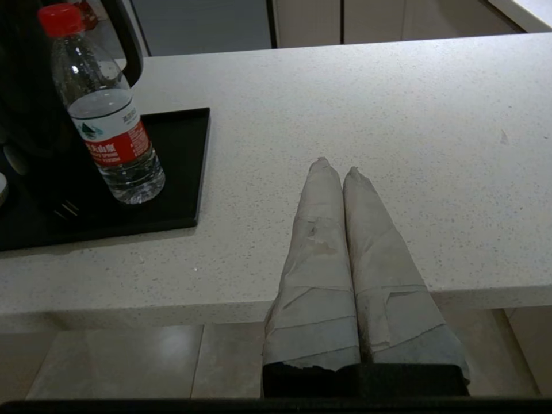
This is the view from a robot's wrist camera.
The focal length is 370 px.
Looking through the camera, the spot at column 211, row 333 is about 126.2 centimetres away.
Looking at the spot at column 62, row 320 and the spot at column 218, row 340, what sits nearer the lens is the spot at column 62, row 320.
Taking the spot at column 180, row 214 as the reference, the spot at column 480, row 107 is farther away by 10.3 centimetres.
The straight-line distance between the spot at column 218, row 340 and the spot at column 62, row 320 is 92.5 centimetres.
